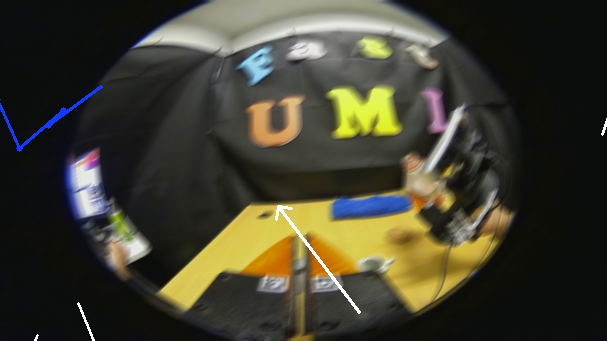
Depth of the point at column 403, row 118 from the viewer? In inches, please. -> Roughly 24.3 inches.
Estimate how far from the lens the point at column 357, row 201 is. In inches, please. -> 24.1 inches from the camera.
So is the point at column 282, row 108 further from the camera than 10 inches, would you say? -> yes
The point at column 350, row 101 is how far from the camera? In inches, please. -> I'd estimate 26.0 inches.
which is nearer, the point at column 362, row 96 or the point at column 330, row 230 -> The point at column 330, row 230 is closest.
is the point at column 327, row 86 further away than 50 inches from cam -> no
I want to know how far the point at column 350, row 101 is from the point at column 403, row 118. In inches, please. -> I get 11.8 inches.
